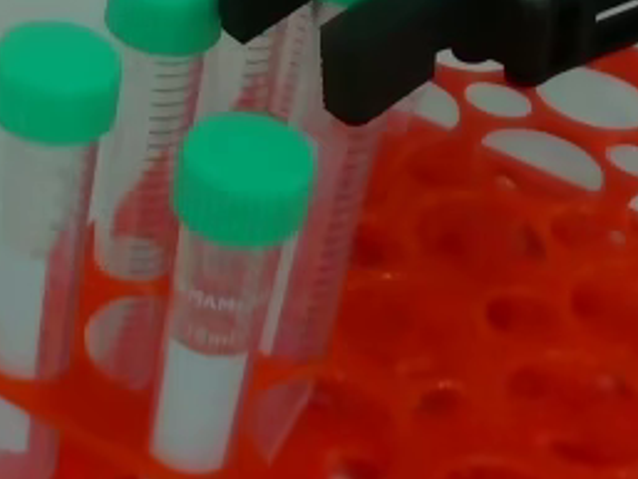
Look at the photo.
- measured distance pixel <544, 209> to the test tube seen at <348, 137>: 0.093 meters
- measured distance pixel <438, 318> to pixel <222, 395>: 0.079 meters
- measured distance pixel <207, 321> to pixel <222, 368>: 0.010 meters
- measured distance pixel <172, 361> to pixel <400, 341>: 0.075 meters
- proximity winner pixel <400, 341> vs the test tube seen at <348, 137>: The test tube seen at <348, 137>
- nearer of pixel <172, 361> and pixel <544, 209>: Pixel <172, 361>
- distance from camera to pixel <207, 321>: 0.228 meters
- range to pixel <222, 368>: 0.235 meters
